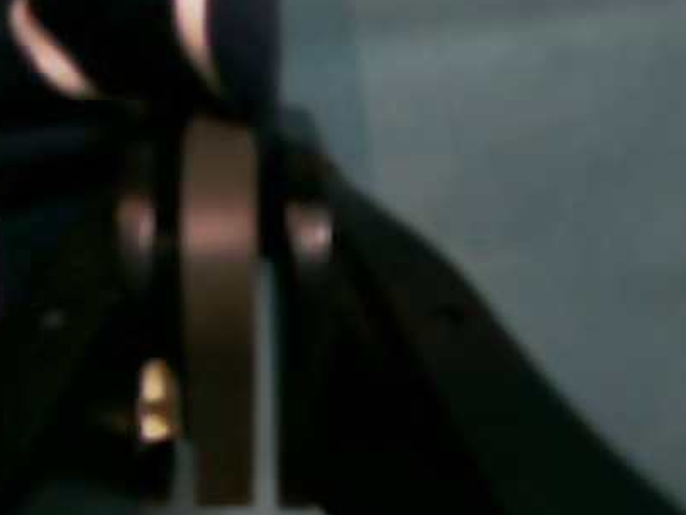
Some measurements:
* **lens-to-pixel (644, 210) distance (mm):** 171
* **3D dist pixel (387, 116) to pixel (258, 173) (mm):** 76
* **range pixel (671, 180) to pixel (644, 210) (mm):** 7
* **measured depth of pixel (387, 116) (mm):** 174
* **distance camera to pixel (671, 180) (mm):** 170
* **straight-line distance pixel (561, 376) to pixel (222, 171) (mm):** 95
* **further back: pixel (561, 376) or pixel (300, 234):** pixel (561, 376)
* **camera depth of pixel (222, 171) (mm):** 100
